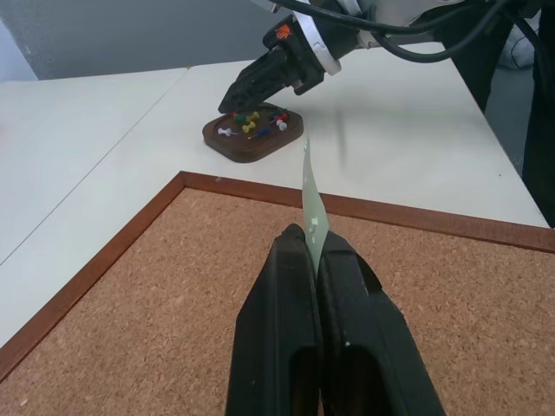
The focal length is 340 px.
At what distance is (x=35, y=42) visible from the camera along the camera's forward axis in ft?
2.802

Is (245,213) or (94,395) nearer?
(94,395)

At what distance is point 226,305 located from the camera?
7.57 inches

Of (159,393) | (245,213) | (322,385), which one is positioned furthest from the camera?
(245,213)

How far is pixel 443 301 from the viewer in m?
0.175

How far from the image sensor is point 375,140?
31.9cm

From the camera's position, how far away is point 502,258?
0.619 ft

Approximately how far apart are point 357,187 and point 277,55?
0.130m

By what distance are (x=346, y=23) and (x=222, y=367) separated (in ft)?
0.760

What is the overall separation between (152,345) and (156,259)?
6.4 cm

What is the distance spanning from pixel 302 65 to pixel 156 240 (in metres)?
0.187

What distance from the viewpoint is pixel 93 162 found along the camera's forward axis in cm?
37.2

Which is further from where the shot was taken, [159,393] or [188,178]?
[188,178]

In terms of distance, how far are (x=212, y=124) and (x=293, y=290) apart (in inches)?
13.03

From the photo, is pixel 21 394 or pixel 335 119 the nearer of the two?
pixel 21 394

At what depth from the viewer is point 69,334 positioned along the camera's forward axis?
0.192 metres

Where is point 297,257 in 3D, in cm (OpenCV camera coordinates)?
(0.4, 1.1, 7.5)

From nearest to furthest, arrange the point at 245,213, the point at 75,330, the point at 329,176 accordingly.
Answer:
the point at 75,330, the point at 245,213, the point at 329,176

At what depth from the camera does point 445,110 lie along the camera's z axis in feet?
1.132

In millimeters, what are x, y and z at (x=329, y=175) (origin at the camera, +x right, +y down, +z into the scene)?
(42, -29, 287)

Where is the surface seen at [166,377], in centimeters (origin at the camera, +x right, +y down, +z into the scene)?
(-5.4, 8.2, 16.5)

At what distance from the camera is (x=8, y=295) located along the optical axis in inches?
9.23

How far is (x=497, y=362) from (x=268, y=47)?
27.8 cm
